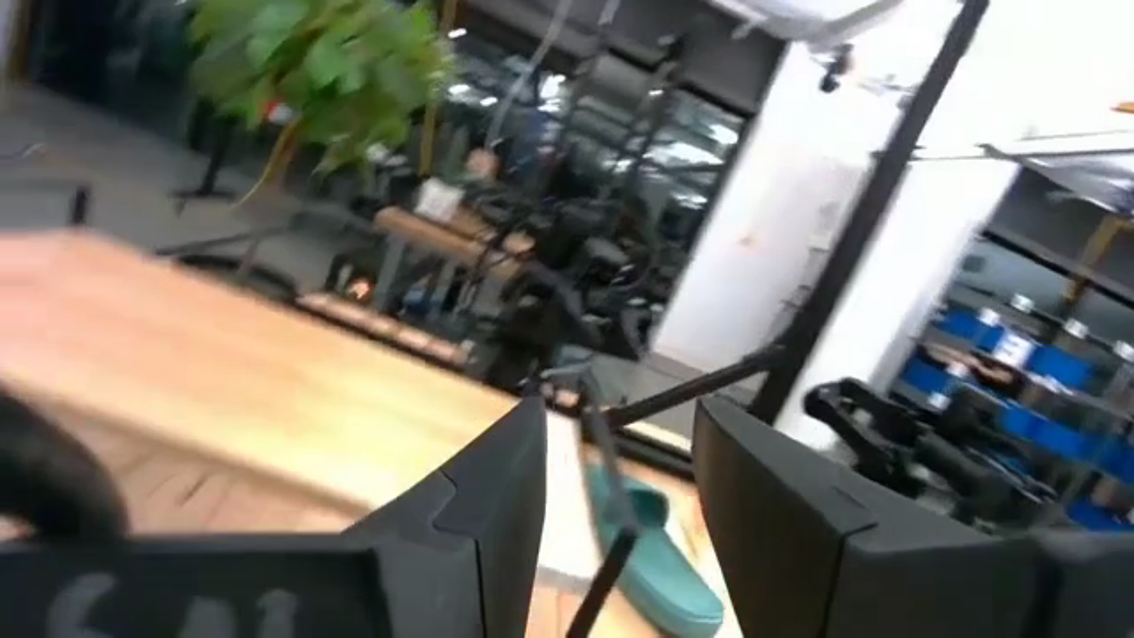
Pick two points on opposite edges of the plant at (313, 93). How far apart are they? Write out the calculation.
Actual size ≈ 20.2 cm
Opposite edges: (201, 93), (434, 93)
Size in pixels = 434 - 201 = 233 px
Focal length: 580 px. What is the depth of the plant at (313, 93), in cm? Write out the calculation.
Depth = focal length × actual size / size in pixels = 580 × 20.2 / 233 = 50.3 cm
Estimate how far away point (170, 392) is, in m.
0.29
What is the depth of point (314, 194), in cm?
411.5
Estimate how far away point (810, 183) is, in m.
4.28
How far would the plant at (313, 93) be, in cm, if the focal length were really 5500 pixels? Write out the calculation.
Depth = focal length × actual size / size in pixels = 5500 × 20.2 / 233 = 476.8 cm
